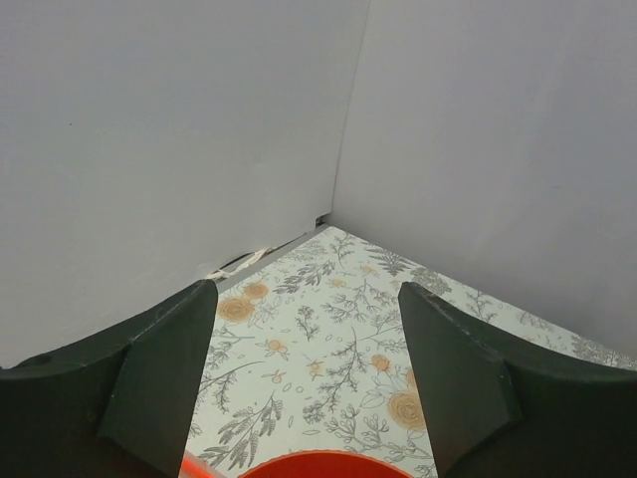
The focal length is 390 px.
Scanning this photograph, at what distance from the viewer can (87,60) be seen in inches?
10.81

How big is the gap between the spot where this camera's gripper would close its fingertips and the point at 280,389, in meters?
0.224

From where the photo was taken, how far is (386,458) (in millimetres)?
300

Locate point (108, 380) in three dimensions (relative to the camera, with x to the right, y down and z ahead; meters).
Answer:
(-0.038, 0.026, 0.073)

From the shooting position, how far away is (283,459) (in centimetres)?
18.8

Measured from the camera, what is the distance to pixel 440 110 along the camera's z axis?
52.1cm

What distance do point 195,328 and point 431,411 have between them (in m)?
0.076

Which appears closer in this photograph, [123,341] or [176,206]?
[123,341]

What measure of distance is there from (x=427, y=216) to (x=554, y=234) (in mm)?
165

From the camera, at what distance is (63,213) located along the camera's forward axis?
0.306m

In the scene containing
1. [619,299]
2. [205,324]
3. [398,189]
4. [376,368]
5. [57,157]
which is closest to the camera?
[205,324]

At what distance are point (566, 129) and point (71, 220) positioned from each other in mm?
523

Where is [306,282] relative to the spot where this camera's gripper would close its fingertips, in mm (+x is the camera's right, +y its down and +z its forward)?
(-4, 31, 337)

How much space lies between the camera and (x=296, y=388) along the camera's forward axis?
0.345m

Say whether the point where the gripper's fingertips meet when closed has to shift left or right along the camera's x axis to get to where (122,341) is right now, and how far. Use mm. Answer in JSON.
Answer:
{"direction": "left", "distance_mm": 41}

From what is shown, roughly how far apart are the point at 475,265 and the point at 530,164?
155 mm

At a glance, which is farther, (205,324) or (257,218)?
(257,218)

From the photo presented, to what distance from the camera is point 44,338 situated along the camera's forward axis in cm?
32.9

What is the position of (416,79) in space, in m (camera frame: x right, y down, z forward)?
(0.143, -0.221, 0.525)

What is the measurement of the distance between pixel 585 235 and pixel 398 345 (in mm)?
274

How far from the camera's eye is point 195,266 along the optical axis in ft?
1.537

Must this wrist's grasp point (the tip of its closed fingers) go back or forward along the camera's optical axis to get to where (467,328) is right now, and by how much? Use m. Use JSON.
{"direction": "back", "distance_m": 0.053}

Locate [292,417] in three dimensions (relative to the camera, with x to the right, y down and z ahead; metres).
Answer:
(-0.015, 0.144, 0.319)

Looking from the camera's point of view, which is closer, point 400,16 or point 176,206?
point 176,206

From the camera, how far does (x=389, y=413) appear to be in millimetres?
337

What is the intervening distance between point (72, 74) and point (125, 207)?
0.121 meters

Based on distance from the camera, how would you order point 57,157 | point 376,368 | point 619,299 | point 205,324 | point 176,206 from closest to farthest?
point 205,324, point 57,157, point 376,368, point 176,206, point 619,299
